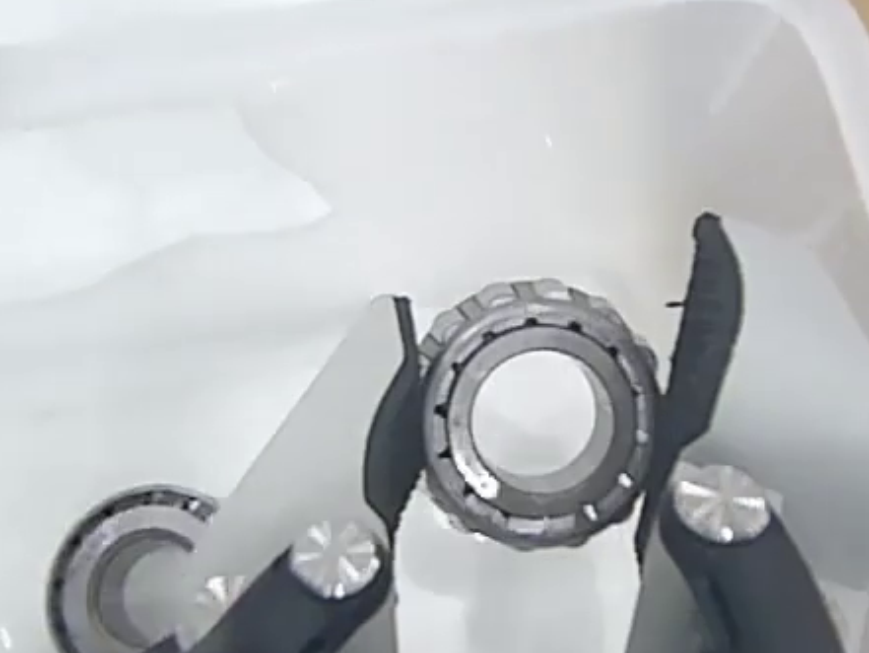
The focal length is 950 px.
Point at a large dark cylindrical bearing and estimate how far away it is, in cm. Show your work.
Pixel: (550, 509)
Opposite edges: (540, 281), (540, 547)
Apparent size = 547 - 281 = 266 px
True size ~ 3.3 cm
Depth = focal length * true size / apparent size = 950 * 3.3 / 266 = 11.8 cm
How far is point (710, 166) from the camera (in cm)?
15.2
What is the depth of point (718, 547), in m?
0.08
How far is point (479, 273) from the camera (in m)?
0.20
